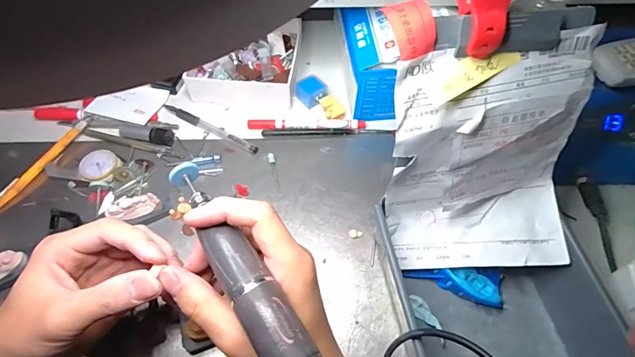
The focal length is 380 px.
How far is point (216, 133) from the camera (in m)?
0.436
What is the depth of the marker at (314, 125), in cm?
44.2
